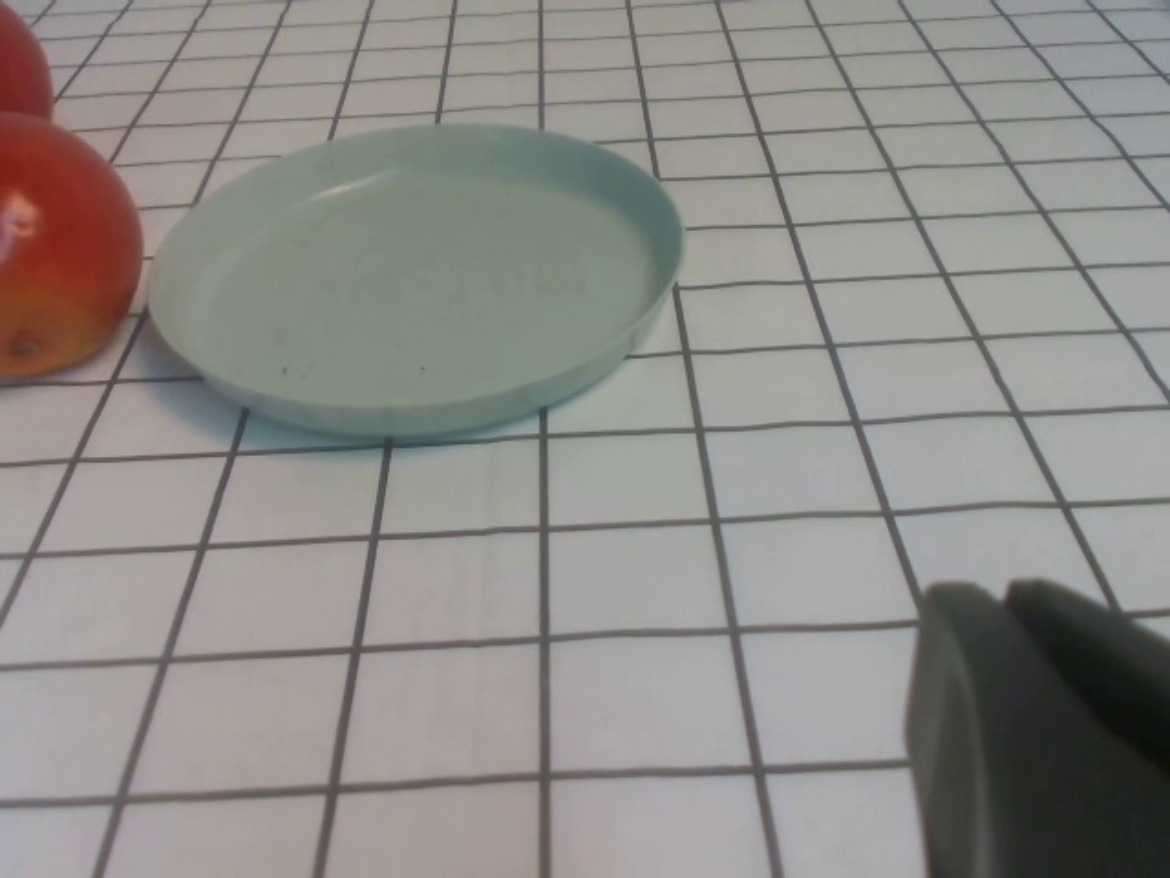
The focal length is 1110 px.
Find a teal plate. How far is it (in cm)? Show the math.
Position in the image: (408, 282)
Edges: (150, 292), (676, 271)
Apparent size = √((676 − 150)² + (292 − 271)²) = 526 px
Physical size ≈ 18.8 cm
Distance = focal length × physical size / apparent size = 1110 × 18.8 / 526 = 39.7 cm
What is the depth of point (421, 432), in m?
0.353
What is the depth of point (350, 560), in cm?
32.2
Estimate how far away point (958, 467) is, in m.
0.344
